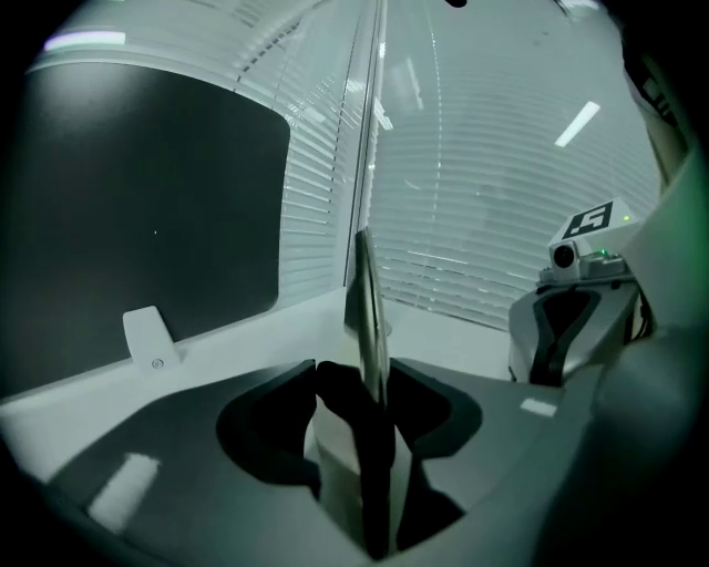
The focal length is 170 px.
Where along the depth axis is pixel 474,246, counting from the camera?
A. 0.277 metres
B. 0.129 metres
A.
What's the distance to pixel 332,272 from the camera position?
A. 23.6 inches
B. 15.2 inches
B.
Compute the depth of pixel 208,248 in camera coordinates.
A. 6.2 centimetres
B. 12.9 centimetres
B.
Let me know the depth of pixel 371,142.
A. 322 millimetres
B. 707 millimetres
A.
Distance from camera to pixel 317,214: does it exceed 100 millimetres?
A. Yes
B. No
A.
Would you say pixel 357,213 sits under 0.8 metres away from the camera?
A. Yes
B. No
A.
